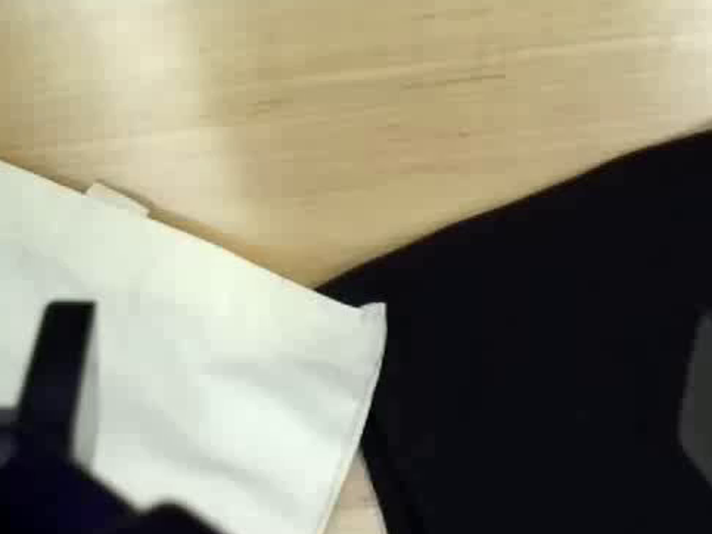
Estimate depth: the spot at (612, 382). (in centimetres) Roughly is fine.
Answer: 43 centimeters.
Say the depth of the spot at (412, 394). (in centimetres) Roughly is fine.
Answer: Close to 42 centimeters.
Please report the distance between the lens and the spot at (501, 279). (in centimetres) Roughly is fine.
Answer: Roughly 42 centimeters.
